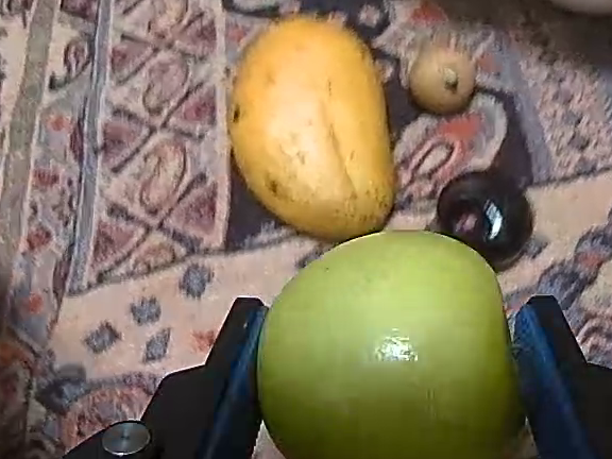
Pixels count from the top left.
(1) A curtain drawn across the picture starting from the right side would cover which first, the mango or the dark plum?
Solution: the dark plum
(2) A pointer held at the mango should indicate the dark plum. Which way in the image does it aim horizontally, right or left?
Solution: right
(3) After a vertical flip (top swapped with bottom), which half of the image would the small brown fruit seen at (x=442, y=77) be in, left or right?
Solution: right
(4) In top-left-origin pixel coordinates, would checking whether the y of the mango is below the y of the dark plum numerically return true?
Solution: yes
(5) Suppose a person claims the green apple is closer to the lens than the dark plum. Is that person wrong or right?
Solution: right
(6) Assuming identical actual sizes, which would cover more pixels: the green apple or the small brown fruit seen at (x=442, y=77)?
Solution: the green apple
